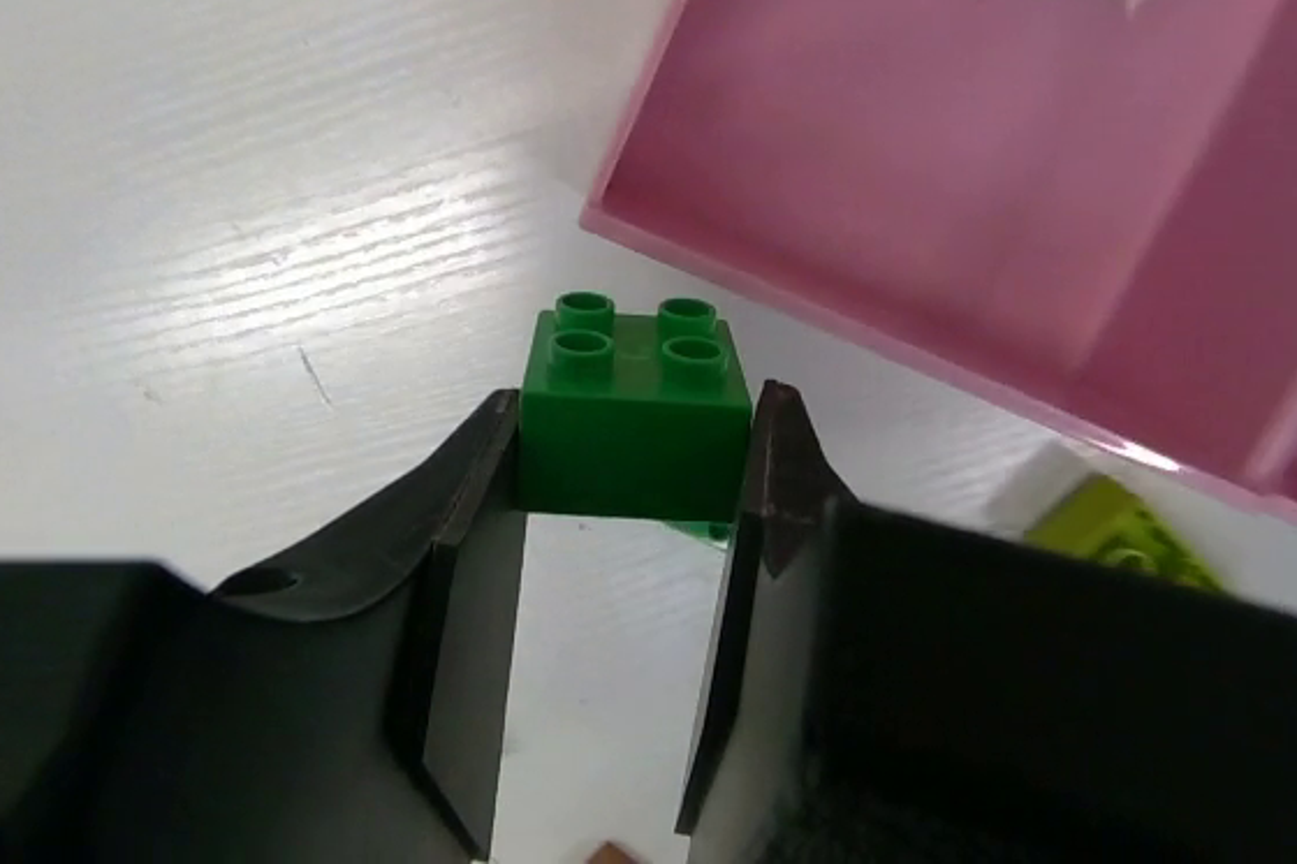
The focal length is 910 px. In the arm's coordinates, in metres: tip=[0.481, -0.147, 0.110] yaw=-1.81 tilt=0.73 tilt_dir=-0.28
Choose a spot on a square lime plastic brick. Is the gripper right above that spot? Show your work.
Square lime plastic brick: pixel (633, 406)
Spot straight below the gripper: (579, 418)
Error right in the image ~ 0.009 m
Error up in the image ~ 0.007 m
Image right, in the arm's axes = (cos(yaw), sin(yaw)) = (cos(-1.81), sin(-1.81)) = (-0.237, -0.972)
Image up, in the arm's axes = (-sin(yaw), cos(yaw)) = (0.972, -0.237)
Move = error right * image right + error up * image up = 0.009 * (-0.237, -0.972) + 0.007 * (0.972, -0.237) = (0.005, -0.010) m
Goal = tip + move = (0.481, -0.147) + (0.005, -0.010) = (0.486, -0.157) m
Distance to move = sqrt(0.005**2 + (-0.010)**2) = 0.011 m
Lined up (within 0.02 m)? 0.011 < 0.02, so yes
